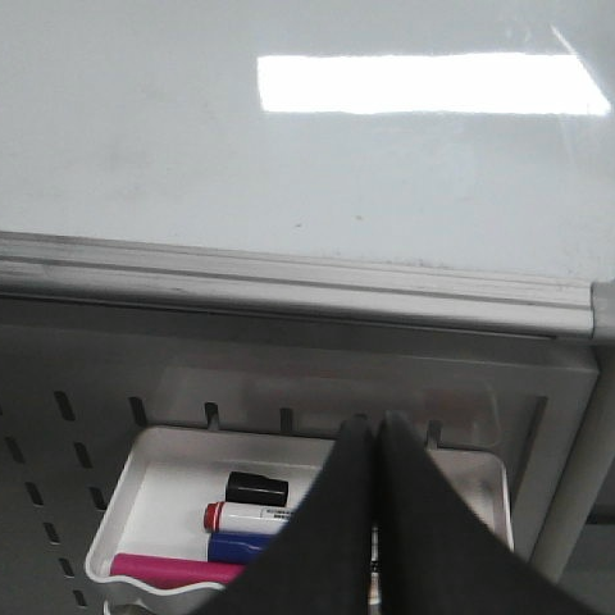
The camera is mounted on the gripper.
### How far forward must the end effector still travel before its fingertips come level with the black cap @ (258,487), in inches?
7.1 in

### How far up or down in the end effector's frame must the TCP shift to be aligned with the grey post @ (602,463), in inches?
Down by 4.8 in

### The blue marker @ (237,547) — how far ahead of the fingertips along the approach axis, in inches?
5.8 in

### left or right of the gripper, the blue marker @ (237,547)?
Left

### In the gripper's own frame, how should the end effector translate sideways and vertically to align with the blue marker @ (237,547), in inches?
Left by 2.6 in and down by 6.0 in

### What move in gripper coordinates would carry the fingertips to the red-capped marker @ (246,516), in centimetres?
Left by 6.5 cm, down by 14.9 cm and forward by 16.5 cm

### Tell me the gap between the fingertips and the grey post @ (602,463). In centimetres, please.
24.1 cm

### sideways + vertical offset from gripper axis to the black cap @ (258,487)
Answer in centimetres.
Left by 6.1 cm and down by 14.3 cm

